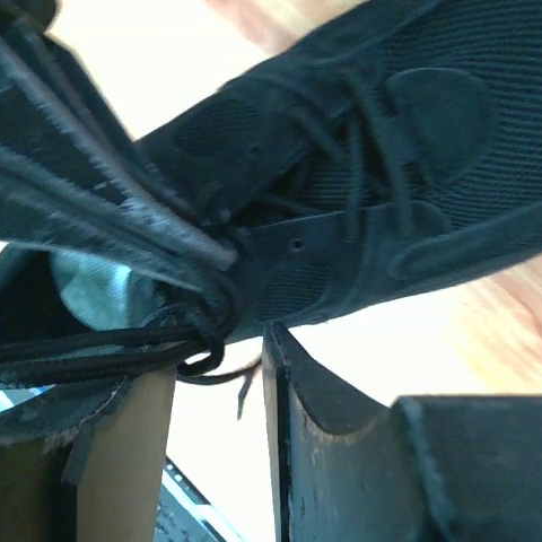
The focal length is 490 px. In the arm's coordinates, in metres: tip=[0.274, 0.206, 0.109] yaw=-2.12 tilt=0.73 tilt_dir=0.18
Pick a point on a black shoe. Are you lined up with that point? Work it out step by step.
Black shoe: at (455, 127)
Spot straight below the gripper: (237, 312)
Offset right in the picture ~ 0.057 m
Offset up in the picture ~ 0.060 m
Picture right, in the arm's axes = (cos(yaw), sin(yaw)) = (cos(-2.12), sin(-2.12)) = (-0.522, -0.853)
Picture up, in the arm's axes = (-sin(yaw), cos(yaw)) = (0.853, -0.522)
Move = offset right * picture right + offset up * picture up = 0.057 * (-0.522, -0.853) + 0.060 * (0.853, -0.522) = (0.021, -0.080) m
Goal = tip + move = (0.274, 0.206) + (0.021, -0.080) = (0.295, 0.126) m
Distance to move = sqrt(0.021**2 + (-0.080)**2) = 0.083 m
Lined up (within 0.02 m)? 0.083 >= 0.02, so no
